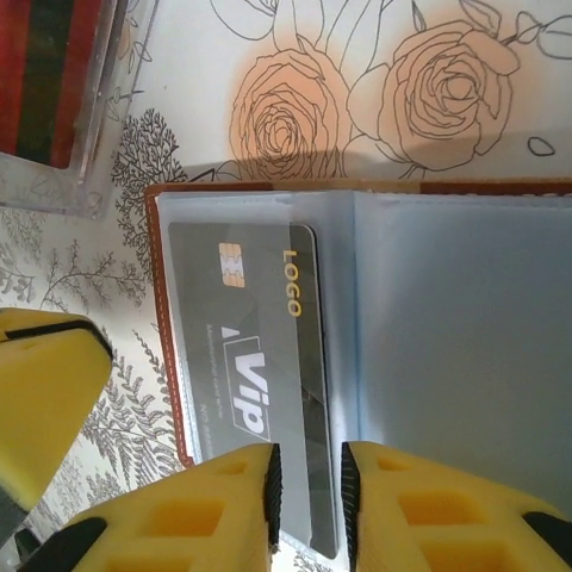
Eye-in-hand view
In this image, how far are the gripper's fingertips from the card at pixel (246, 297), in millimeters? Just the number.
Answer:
42
